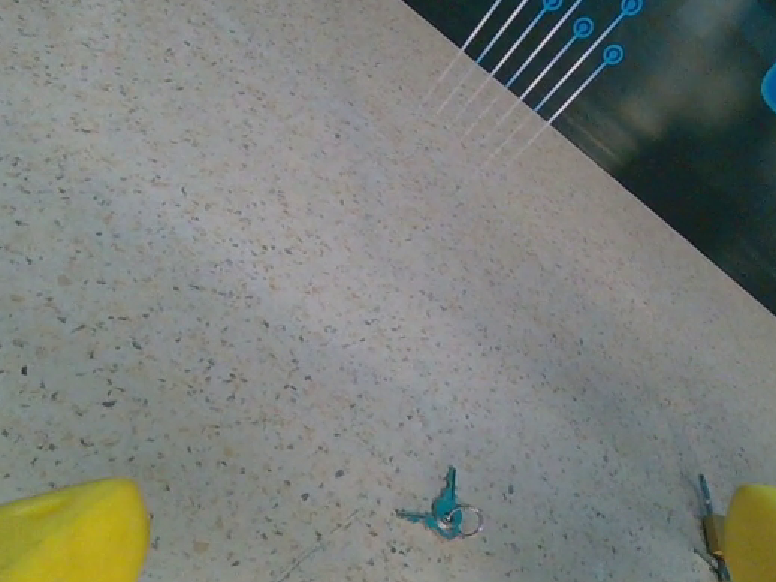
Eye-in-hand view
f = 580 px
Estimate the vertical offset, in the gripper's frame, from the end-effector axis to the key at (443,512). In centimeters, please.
13 down
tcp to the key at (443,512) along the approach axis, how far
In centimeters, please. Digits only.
12
